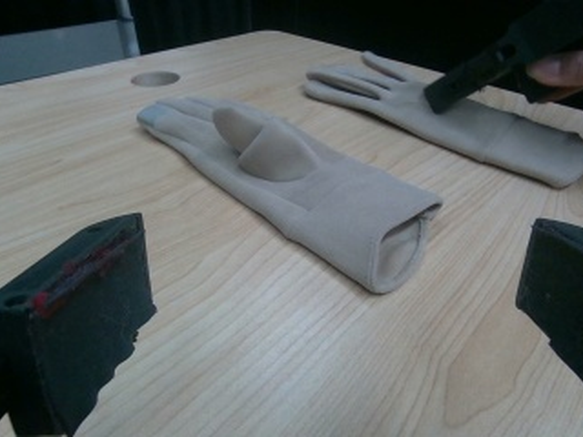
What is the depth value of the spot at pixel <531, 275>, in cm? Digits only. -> 8.8
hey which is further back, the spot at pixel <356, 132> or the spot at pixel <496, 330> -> spot at pixel <356, 132>
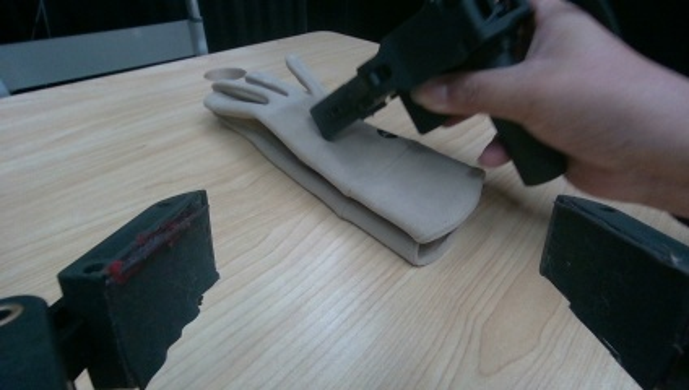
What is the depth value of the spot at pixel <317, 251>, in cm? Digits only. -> 20.0
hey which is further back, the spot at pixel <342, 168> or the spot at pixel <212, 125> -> spot at pixel <212, 125>
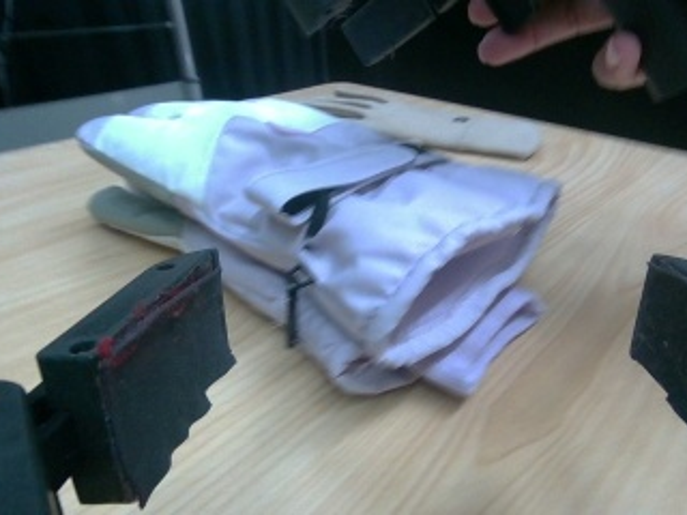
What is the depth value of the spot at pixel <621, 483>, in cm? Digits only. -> 13.7
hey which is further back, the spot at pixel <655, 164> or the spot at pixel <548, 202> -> spot at pixel <655, 164>
